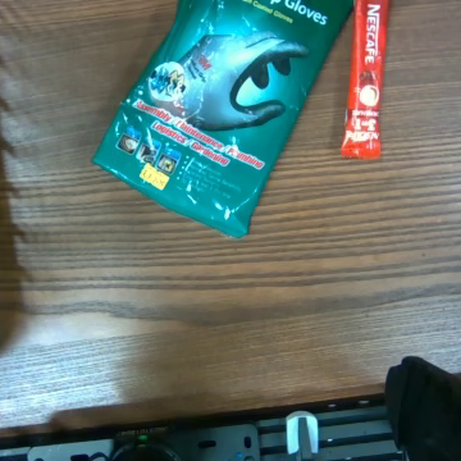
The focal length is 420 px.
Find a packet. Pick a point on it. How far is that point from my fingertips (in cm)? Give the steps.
Where the fingertips would meet: at (192, 378), depth ≈ 9.5 cm
Packet: at (197, 135), depth ≈ 33.5 cm
Forward = object depth - fingertip depth = 33.5 - 9.5 = 24.0 cm
Right of the fingertips ≈ 0.2 cm
Down from the fingertips ≈ -11.2 cm
Straight-line distance = √(forward² + right² + down²) = √(24.0² + 0.2² + (-11.2)²) = 26.5 cm
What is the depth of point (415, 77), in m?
0.349
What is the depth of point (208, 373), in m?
0.374
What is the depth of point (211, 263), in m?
0.363
